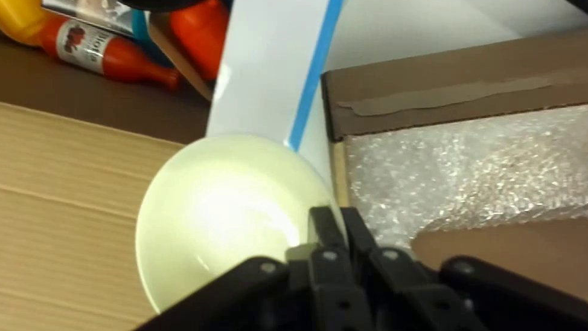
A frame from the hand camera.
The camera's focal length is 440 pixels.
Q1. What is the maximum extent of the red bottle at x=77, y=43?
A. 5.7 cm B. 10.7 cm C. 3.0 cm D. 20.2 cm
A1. B.

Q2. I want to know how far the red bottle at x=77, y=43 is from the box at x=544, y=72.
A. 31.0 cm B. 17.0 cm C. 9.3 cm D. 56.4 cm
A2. A.

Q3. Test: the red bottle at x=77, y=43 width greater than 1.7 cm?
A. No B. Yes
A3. B.

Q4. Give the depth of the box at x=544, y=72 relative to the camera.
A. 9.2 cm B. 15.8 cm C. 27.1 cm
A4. C.

